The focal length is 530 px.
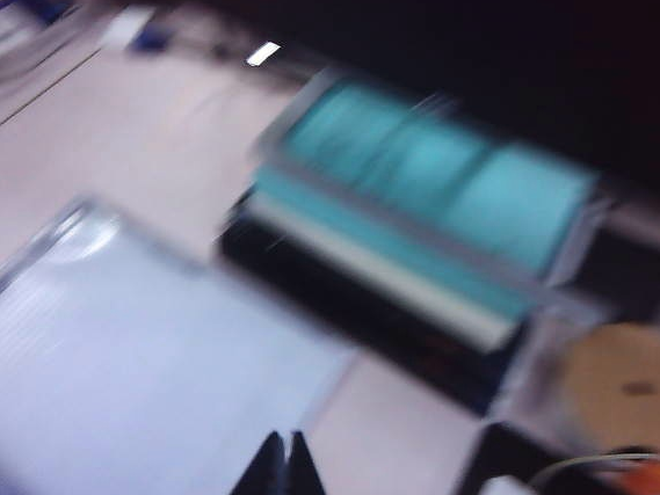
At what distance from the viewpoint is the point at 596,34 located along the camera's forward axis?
0.28 meters

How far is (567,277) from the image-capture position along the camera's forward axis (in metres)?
0.40

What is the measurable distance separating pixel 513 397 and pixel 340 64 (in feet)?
0.98

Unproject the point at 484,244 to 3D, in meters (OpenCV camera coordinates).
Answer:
(0.122, -0.003, 0.416)

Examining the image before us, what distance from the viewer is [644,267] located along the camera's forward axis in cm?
50.4

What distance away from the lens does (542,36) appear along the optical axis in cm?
29.8

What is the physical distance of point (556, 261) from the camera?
41.0 cm

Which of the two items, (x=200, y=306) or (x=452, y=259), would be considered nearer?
(x=452, y=259)

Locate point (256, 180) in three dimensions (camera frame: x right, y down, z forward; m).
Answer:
(-0.064, -0.059, 0.461)

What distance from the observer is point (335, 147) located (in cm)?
46.9

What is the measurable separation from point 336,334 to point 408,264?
0.334 ft

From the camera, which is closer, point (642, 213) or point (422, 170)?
point (422, 170)

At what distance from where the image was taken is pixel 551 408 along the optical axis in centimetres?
44.9

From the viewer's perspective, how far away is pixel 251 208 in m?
0.49

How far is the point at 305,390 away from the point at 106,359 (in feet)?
0.58

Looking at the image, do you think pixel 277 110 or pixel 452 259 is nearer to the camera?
pixel 452 259

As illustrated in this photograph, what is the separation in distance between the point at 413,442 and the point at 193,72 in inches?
19.84

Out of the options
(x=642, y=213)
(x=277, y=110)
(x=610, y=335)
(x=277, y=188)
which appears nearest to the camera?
(x=610, y=335)

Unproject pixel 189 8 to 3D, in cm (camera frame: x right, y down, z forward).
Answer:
(-11.6, -19.7, 43.4)

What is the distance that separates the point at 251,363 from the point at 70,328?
167 mm

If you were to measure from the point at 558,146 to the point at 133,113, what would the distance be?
48.2cm

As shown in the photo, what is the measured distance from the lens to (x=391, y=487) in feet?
1.37

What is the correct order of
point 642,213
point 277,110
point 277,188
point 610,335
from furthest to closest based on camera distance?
point 277,110
point 642,213
point 277,188
point 610,335
